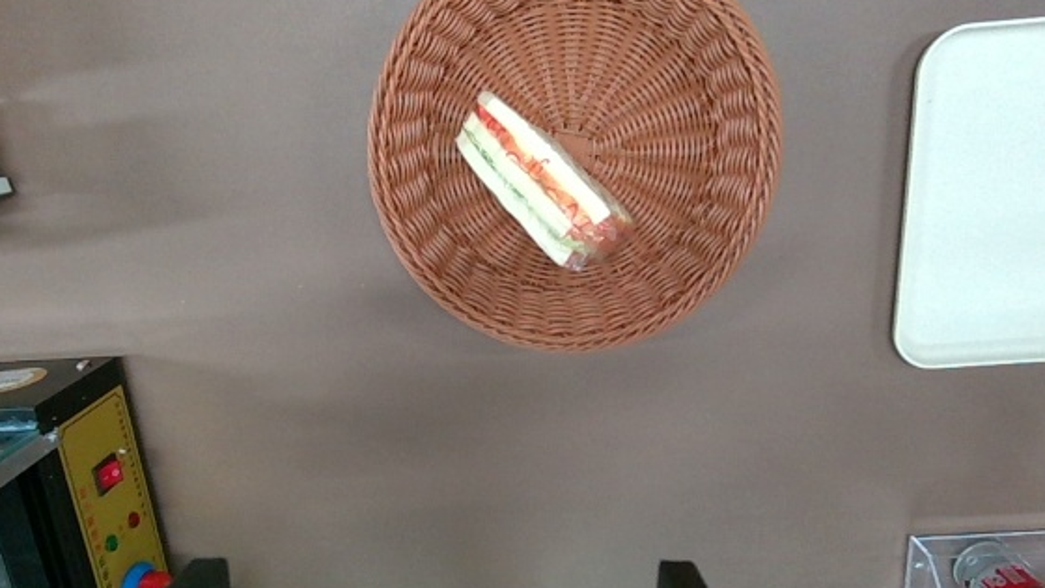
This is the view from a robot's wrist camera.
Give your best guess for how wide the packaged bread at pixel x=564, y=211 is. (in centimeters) 5.3 cm
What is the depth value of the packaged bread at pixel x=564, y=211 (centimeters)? 46.5 cm
